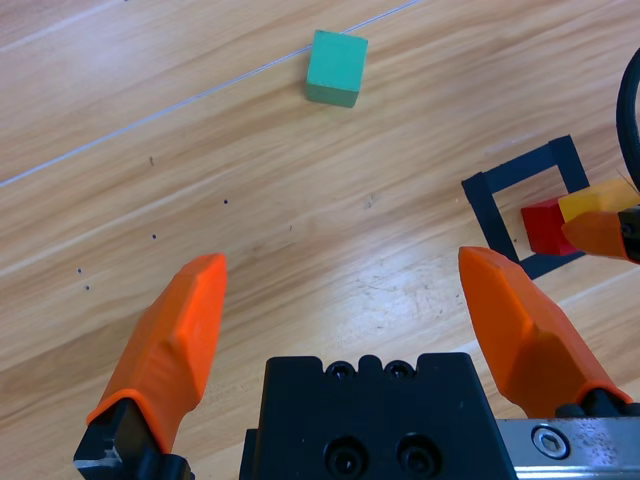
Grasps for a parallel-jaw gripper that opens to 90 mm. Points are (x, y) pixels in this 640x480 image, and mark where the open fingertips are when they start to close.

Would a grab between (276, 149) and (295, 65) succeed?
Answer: No

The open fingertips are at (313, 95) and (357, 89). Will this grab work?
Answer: No

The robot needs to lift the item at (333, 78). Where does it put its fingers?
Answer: [[297, 69], [372, 83]]

